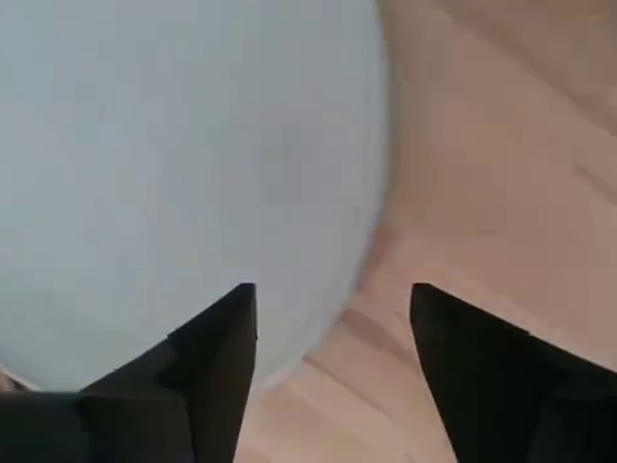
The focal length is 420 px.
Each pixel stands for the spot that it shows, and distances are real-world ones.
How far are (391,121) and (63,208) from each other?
0.15 metres

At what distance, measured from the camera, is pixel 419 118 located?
134 millimetres

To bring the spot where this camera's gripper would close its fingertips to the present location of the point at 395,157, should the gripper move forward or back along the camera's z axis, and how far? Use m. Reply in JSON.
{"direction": "forward", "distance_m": 0.030}

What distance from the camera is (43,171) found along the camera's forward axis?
187 mm

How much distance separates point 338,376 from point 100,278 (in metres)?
0.12

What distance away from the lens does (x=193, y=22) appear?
5.73 inches

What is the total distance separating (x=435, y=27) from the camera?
0.12m

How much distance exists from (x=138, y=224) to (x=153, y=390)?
137 millimetres

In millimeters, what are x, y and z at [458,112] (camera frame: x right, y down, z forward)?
(46, -37, 130)

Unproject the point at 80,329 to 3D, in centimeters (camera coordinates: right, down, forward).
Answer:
(-11.8, 5.1, 21.1)

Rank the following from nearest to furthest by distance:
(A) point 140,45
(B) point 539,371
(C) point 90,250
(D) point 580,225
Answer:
(B) point 539,371 → (D) point 580,225 → (A) point 140,45 → (C) point 90,250

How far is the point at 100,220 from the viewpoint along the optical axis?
185 mm

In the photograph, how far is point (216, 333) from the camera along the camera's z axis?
0.07m

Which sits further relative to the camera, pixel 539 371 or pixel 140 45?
pixel 140 45

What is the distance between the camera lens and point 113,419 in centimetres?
3.7

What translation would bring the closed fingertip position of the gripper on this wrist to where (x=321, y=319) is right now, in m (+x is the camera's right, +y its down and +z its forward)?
(-0.002, 0.016, 0.057)

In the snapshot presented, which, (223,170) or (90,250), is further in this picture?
(90,250)

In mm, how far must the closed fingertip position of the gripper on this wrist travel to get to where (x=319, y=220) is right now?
50

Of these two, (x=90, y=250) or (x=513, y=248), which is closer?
(x=513, y=248)

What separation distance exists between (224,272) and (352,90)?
0.289ft

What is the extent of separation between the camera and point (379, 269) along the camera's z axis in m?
0.15

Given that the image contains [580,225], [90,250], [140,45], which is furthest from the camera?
[90,250]

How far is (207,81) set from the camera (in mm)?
151

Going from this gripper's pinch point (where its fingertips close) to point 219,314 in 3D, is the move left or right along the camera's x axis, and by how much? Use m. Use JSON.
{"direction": "left", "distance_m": 0.025}

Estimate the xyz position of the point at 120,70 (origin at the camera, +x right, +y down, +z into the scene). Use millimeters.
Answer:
(-73, -63, 160)

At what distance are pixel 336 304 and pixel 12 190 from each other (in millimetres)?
164

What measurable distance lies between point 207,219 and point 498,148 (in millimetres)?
108
